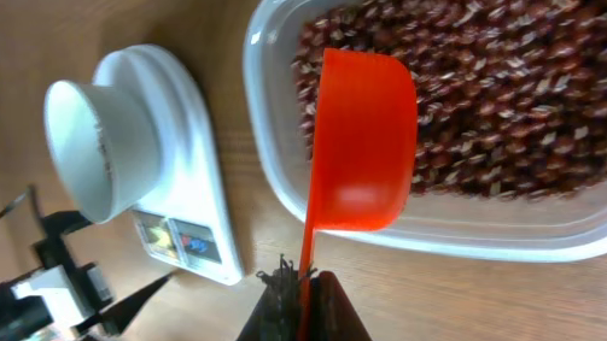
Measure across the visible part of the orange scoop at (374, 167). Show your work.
Physical span ≈ 2.6 cm
Edges: (313, 161), (412, 172)
Span in pixels = √((412 - 313)² + (172 - 161)²) = 100 px
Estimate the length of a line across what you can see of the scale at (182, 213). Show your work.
Physical span ≈ 22.1 cm
Edges: (135, 46), (204, 275)
Span in pixels = √((204 - 135)² + (275 - 46)²) = 239 px
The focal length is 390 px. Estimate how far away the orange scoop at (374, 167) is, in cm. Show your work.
Distance = focal length · physical span / span in pixels = 390 · 2.6 / 100 = 10.1 cm
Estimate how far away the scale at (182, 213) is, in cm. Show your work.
Distance = focal length · physical span / span in pixels = 390 · 22.1 / 239 = 36.1 cm
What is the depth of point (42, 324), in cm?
37.0
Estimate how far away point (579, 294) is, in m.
0.191
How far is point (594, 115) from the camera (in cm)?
13.8
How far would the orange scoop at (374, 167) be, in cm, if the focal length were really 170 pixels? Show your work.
Distance = focal length · physical span / span in pixels = 170 · 2.6 / 100 = 4.4 cm
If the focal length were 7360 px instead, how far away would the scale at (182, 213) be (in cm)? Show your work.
Distance = focal length · physical span / span in pixels = 7360 · 22.1 / 239 = 680.6 cm
